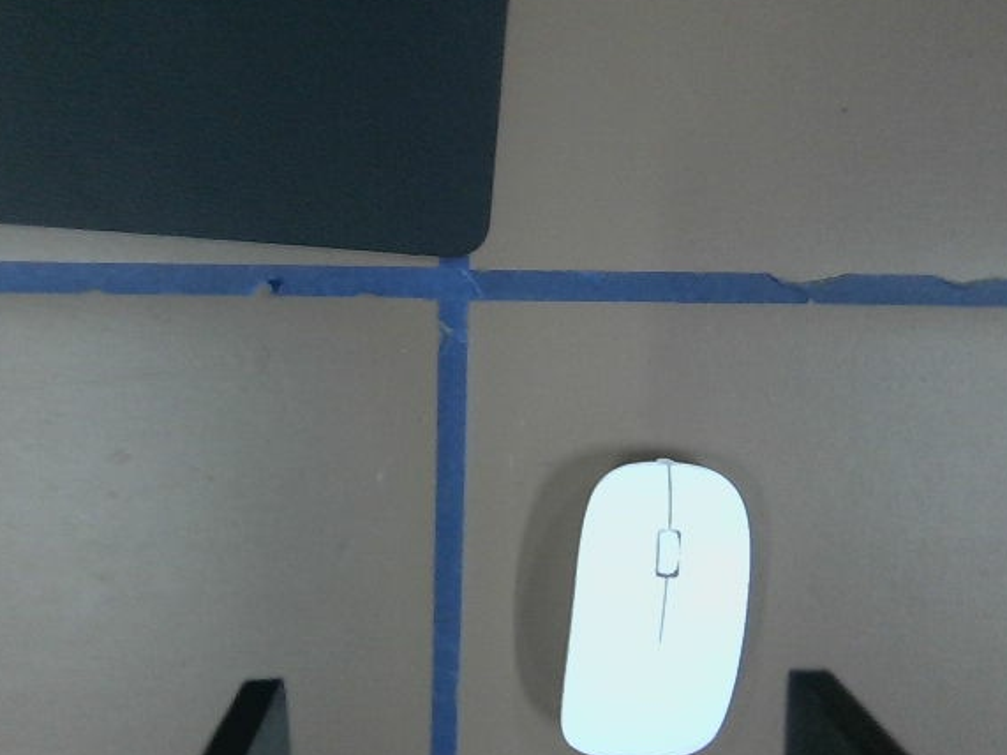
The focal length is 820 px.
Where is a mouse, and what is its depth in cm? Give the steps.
Position in the image: (662, 581)
Edges: (572, 601), (745, 621)
Size in pixels = √((745 − 572)² + (621 − 601)²) = 174 px
True size ≈ 5.9 cm
Distance = focal length × true size / size in pixels = 820 × 5.9 / 174 = 27.8 cm
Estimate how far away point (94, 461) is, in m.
0.26
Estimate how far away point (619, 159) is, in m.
0.24
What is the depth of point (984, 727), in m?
0.29
